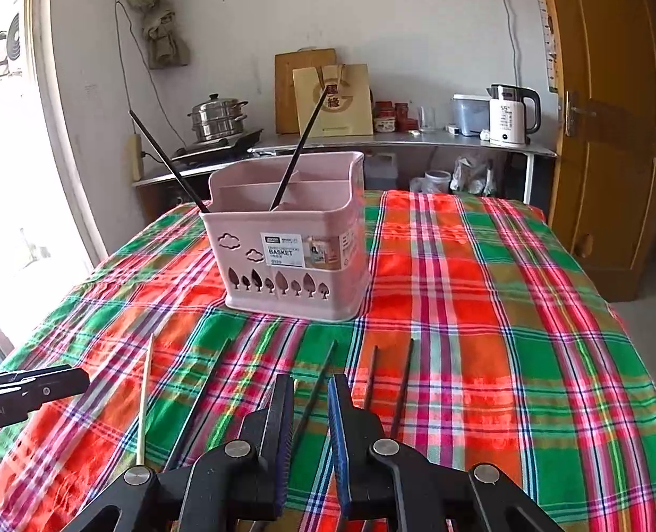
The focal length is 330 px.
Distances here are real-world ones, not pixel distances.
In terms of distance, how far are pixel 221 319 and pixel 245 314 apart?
2.7 centimetres

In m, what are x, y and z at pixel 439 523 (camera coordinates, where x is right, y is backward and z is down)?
(0.022, -0.045, 0.047)

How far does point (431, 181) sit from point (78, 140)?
1583 millimetres

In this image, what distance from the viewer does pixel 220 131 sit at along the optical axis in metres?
1.34

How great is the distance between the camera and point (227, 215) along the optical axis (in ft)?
0.93

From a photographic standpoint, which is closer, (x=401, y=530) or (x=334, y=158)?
(x=401, y=530)

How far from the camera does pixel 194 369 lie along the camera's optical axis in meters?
0.26

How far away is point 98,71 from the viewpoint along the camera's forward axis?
1.01m

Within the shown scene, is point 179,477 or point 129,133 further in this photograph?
point 129,133

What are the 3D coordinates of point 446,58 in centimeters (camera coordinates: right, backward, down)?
(57.2, -125.8, -100.7)

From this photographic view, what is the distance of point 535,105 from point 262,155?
1075mm

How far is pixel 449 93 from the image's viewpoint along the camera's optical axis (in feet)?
4.41

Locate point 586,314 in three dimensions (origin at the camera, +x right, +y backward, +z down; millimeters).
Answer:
(272, -261, 40)

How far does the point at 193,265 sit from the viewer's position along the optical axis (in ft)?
1.41

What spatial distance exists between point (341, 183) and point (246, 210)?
10.5cm

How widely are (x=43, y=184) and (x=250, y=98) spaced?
1.13m

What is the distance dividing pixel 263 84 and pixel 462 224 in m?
1.45

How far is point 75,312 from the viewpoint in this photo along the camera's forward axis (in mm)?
365

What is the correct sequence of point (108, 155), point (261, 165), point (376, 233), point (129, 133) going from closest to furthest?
point (261, 165) → point (376, 233) → point (108, 155) → point (129, 133)

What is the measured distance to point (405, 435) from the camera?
192 mm

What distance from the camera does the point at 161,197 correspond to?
1.54 metres

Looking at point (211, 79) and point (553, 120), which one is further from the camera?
point (211, 79)

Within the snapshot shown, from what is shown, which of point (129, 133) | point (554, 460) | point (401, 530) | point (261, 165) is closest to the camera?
point (401, 530)
